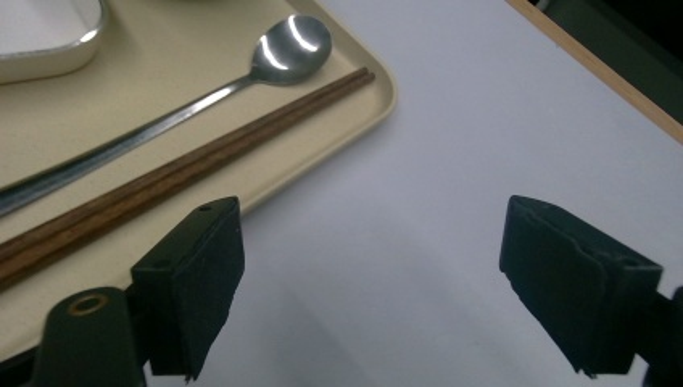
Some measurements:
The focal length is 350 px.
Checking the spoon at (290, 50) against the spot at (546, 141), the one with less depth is the spoon at (290, 50).
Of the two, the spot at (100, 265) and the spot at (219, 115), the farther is the spot at (219, 115).
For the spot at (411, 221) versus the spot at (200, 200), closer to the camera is the spot at (200, 200).
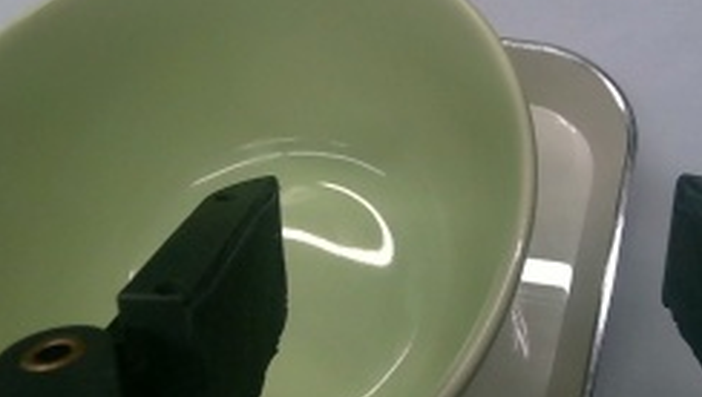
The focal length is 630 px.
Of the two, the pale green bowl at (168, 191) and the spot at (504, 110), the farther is the pale green bowl at (168, 191).
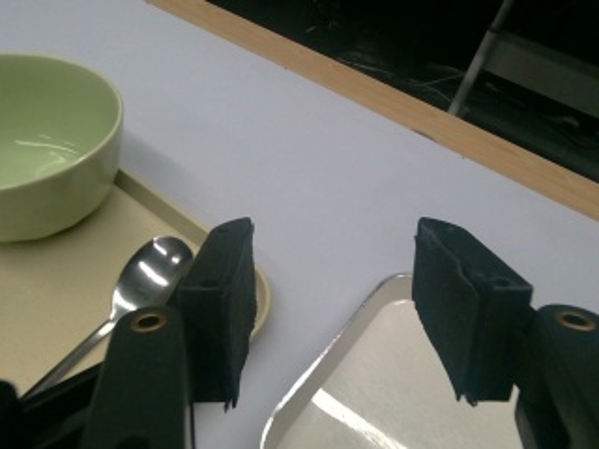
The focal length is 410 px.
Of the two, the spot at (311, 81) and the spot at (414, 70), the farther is the spot at (414, 70).
